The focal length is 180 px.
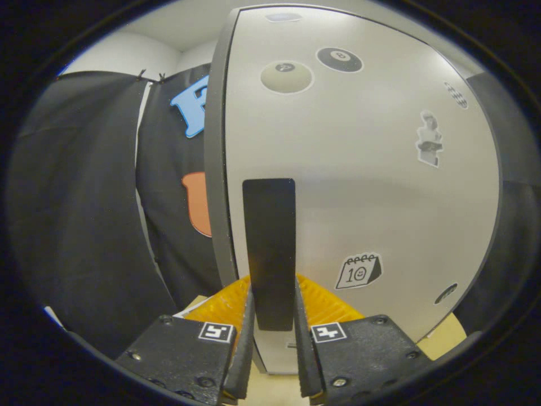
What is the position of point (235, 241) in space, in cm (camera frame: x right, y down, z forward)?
(-3.4, 4.3, 17.3)

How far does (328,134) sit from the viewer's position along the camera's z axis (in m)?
0.14

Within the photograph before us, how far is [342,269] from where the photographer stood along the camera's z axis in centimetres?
16.2

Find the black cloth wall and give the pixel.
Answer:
(91, 214)

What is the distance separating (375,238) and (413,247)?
0.06m

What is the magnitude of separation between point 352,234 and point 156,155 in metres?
0.81

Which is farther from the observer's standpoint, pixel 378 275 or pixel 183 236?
pixel 183 236

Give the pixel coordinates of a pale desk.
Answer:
[277,389]

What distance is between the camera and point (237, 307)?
0.09 m

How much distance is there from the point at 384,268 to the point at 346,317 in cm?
12.2

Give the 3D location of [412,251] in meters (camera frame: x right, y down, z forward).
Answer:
(0.159, 0.061, 0.149)

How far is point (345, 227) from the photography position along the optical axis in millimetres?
155

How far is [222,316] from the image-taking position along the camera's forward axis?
7.8 cm

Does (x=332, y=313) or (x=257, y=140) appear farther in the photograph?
(x=257, y=140)

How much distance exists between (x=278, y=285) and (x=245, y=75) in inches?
8.70

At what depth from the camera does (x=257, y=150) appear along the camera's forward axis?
154 mm

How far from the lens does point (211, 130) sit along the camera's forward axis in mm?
159

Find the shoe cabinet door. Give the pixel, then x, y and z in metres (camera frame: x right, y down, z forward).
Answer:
[356,180], at (0.075, -0.023, 0.146)

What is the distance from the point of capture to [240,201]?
0.17m

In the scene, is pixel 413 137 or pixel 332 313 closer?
pixel 332 313
